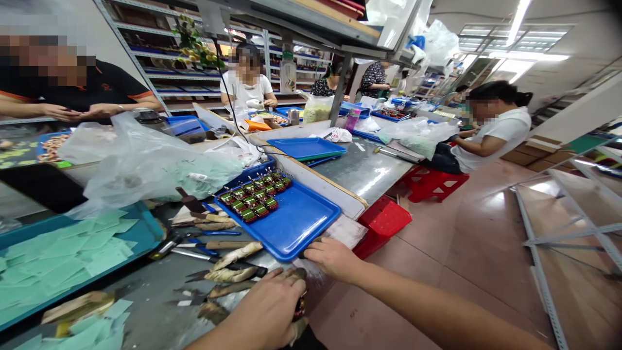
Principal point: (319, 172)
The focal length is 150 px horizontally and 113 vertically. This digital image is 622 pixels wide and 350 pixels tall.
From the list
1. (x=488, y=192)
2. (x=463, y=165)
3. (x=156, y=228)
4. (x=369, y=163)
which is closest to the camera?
(x=156, y=228)

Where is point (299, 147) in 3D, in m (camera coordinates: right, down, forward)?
(-0.106, -0.182, 0.831)

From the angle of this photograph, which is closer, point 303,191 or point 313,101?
point 303,191

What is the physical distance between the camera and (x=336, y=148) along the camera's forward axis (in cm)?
83.3

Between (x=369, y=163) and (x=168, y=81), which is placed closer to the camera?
(x=369, y=163)

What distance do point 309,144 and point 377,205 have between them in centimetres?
62.2

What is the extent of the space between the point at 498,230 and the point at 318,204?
2.20 m

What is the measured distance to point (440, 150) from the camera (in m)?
1.51

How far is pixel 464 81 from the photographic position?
9.720 ft

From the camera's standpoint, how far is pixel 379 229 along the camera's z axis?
776mm

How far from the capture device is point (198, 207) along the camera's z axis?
0.44 meters

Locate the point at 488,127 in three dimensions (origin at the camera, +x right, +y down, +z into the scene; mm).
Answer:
(1126, -406, 1024)

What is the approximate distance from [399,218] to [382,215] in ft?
0.30

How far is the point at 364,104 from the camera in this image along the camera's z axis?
143.2cm

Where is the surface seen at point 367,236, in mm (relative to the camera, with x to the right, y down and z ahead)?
(252, 441, 802)

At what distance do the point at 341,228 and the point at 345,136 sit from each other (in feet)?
2.32

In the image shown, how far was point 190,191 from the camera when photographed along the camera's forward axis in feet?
1.42

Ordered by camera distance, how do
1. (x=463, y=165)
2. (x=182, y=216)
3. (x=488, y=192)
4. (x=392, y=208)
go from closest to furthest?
(x=182, y=216), (x=392, y=208), (x=463, y=165), (x=488, y=192)

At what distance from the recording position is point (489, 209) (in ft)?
6.14

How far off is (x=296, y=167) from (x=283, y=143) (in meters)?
0.36

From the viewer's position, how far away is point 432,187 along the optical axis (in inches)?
62.76

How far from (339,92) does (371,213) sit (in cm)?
90.2

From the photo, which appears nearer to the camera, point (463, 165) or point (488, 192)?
point (463, 165)
